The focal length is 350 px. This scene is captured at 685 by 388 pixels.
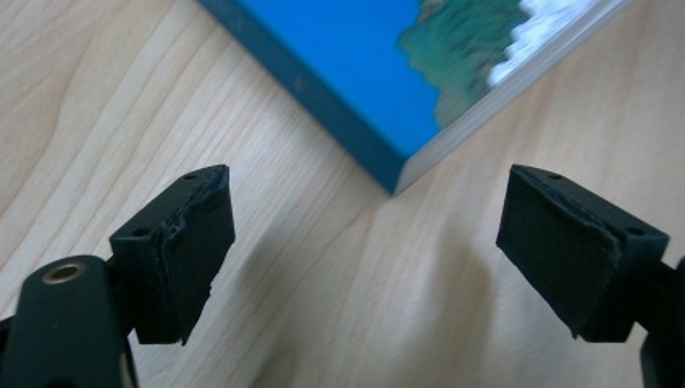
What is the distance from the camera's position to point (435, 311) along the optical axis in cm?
10.4

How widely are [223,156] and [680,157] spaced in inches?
6.47

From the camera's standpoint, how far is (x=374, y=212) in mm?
116

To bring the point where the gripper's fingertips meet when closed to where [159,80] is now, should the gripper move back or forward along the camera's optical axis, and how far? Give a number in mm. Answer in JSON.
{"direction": "forward", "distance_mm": 24}

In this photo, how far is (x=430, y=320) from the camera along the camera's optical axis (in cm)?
10.3

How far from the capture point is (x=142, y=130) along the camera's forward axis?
12.6 centimetres

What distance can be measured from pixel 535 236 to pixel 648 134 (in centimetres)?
9.0

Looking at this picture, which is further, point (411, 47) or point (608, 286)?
point (411, 47)

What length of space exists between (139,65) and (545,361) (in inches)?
6.86

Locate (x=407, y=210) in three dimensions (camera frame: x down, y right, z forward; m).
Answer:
(0.006, 0.022, 0.117)

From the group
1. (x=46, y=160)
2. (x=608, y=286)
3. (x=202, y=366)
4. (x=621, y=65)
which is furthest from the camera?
(x=621, y=65)

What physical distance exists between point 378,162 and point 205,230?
53mm

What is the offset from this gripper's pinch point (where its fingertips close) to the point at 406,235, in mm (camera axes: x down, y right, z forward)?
(11, 11, 2)

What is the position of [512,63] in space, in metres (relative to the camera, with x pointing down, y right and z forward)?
(-0.036, 0.047, 0.096)

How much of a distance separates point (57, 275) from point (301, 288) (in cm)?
6.0

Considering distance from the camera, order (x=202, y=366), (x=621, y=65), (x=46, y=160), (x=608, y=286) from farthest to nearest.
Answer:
(x=621, y=65) > (x=46, y=160) > (x=202, y=366) > (x=608, y=286)

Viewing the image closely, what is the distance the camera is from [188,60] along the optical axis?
0.457 ft

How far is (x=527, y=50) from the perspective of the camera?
0.097 m

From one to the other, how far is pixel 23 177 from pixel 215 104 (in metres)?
0.068

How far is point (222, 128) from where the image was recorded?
12.7 cm

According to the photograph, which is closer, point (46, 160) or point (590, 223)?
point (590, 223)

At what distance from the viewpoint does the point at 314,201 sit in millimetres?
117

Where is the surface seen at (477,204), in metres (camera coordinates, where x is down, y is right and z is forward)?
(0.003, 0.045, 0.118)

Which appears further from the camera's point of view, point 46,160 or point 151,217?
point 46,160

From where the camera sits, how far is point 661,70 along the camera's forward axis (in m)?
0.142

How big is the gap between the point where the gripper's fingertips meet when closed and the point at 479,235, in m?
0.036

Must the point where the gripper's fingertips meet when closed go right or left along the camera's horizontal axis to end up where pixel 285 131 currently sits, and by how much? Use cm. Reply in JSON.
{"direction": "left", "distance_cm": 3.1}
